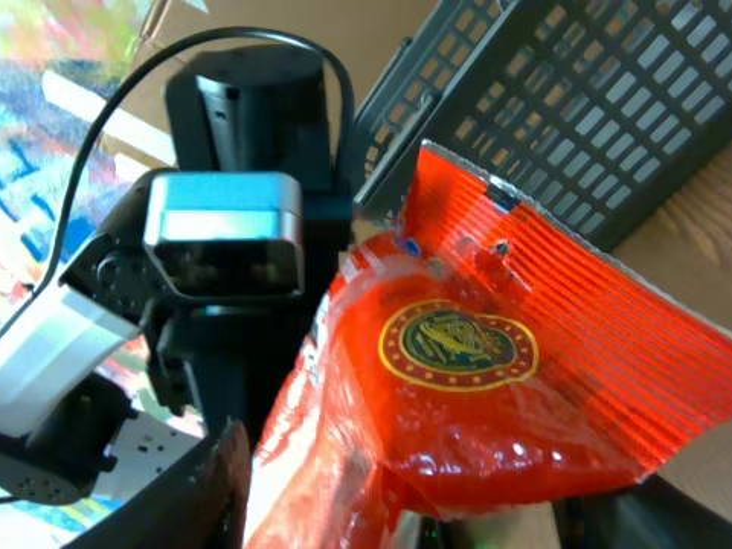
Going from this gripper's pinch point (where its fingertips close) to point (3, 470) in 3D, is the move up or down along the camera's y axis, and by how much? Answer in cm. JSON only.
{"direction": "down", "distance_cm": 10.7}

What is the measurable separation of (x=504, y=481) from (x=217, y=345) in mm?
134

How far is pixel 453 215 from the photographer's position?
0.11 m

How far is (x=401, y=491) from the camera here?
0.07 metres

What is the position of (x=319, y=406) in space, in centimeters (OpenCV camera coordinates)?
(-0.8, 2.4, 9.0)

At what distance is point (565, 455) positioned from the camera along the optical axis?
6.6 cm

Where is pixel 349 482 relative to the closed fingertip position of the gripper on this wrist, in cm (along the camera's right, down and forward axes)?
(-0.6, -0.3, -2.0)

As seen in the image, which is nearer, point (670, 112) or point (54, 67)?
point (670, 112)

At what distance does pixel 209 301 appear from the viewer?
184 mm

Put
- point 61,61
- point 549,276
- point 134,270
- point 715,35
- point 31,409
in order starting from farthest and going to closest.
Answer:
point 61,61 → point 715,35 → point 31,409 → point 134,270 → point 549,276

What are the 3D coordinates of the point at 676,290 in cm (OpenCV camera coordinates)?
(28.7, 1.5, 44.3)

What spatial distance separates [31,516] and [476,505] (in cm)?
173.8

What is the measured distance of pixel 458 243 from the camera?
10.6cm

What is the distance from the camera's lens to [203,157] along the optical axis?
0.715 feet

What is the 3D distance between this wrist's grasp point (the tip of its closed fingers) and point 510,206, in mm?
54

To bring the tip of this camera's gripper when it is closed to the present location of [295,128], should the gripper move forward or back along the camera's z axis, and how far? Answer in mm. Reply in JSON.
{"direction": "forward", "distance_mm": 112}

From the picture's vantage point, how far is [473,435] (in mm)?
69

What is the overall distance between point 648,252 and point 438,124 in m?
0.26

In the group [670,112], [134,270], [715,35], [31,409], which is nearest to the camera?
[134,270]

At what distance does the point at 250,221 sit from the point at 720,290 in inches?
16.83

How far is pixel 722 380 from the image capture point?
0.07 metres

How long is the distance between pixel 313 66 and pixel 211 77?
4.3 cm

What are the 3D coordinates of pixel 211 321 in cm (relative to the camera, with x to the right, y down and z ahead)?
(-5.8, 1.7, 18.8)

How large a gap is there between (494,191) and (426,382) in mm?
45

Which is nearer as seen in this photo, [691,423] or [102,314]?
[691,423]

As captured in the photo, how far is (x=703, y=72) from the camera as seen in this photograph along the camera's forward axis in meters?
0.42

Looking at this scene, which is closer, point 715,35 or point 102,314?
point 102,314
